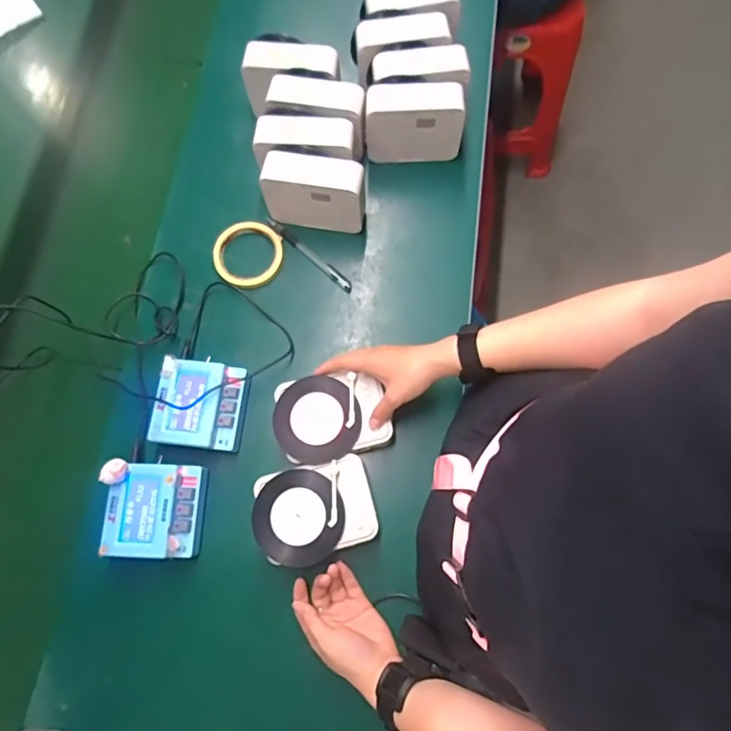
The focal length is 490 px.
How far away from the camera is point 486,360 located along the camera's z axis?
1.599ft

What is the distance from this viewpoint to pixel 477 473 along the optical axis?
0.406 m

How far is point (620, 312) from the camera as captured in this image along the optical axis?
1.352ft

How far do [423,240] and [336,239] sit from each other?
0.404 ft

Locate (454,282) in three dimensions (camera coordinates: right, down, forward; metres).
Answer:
(0.125, -0.117, 0.690)

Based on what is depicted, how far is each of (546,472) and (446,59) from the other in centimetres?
56.7

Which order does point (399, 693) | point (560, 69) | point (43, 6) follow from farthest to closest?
point (560, 69) → point (43, 6) → point (399, 693)

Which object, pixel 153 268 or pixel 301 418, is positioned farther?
pixel 153 268

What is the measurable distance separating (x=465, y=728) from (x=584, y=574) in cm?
27.4

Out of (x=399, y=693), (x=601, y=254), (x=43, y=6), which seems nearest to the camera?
(x=399, y=693)

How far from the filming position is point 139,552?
0.537 meters

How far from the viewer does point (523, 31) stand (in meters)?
1.090

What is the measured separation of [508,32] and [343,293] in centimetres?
85.3

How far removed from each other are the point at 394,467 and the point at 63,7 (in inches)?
37.49

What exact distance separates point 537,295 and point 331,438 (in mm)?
1272

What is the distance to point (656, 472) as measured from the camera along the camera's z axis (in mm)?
207

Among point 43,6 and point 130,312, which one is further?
point 43,6

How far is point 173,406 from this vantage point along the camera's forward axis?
57.5cm

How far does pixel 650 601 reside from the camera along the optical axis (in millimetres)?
196

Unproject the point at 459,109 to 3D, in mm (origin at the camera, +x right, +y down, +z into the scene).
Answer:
(118, -321, 615)

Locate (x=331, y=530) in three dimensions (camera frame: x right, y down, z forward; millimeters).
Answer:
(-37, 178, 530)

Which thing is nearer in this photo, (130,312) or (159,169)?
(130,312)

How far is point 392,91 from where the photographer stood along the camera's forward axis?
61.2 centimetres
